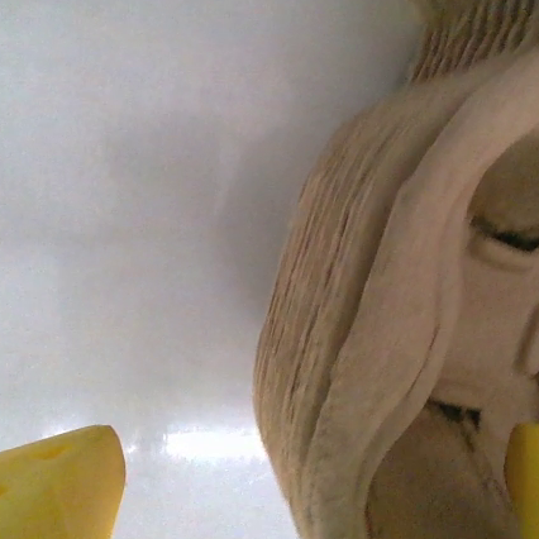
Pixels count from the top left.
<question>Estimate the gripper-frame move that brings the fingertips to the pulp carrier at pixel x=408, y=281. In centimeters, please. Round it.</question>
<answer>Right by 1cm, up by 4cm, forward by 0cm.</answer>
